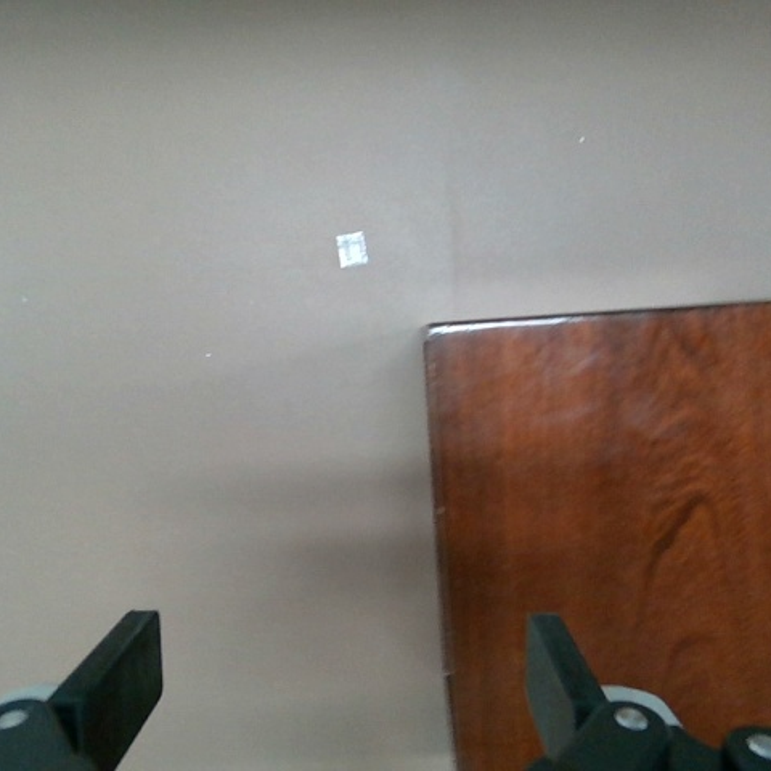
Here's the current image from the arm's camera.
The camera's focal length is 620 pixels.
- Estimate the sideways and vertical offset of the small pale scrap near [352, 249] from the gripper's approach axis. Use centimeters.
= 1.9 to the left and 15.6 up
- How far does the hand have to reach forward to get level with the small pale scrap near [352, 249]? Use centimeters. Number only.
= 42.0
